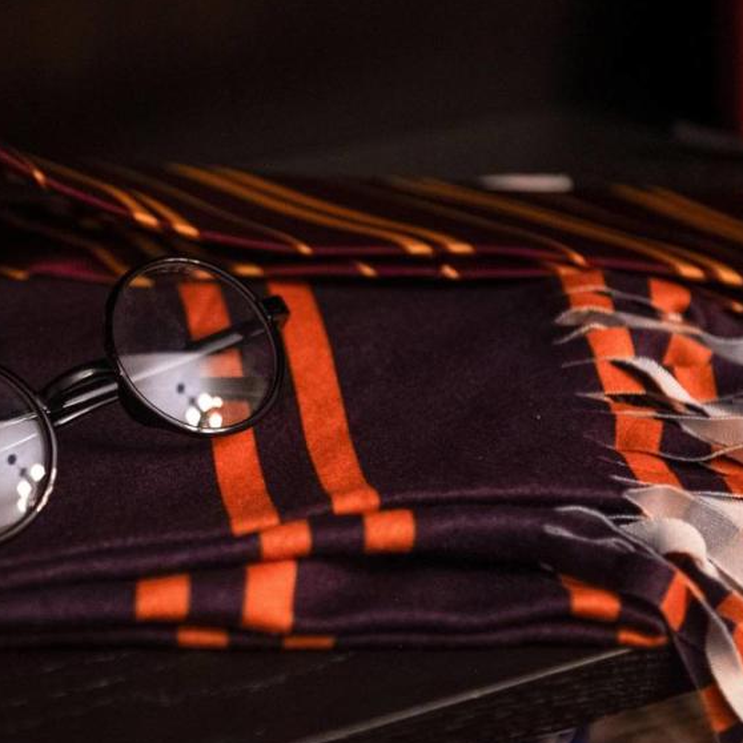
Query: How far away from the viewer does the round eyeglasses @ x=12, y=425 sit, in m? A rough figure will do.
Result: That's 0.49 m.
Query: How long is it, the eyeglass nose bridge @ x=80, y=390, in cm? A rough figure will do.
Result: Roughly 2 cm.
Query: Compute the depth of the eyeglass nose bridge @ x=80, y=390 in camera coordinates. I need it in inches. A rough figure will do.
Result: 20 in, roughly.
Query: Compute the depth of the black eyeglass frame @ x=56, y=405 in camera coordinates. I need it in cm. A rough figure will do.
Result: It's about 50 cm away.
